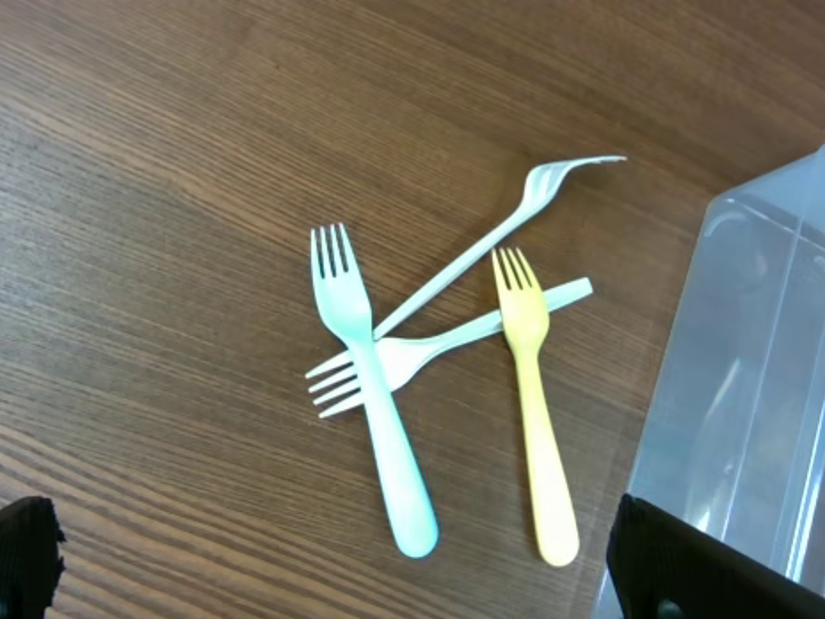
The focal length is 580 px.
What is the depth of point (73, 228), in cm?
25.4
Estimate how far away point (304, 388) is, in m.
0.268
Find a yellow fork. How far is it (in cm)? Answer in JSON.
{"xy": [520, 290], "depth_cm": 29.0}
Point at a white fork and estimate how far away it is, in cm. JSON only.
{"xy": [404, 353], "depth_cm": 27.3}
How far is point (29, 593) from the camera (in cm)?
8.7
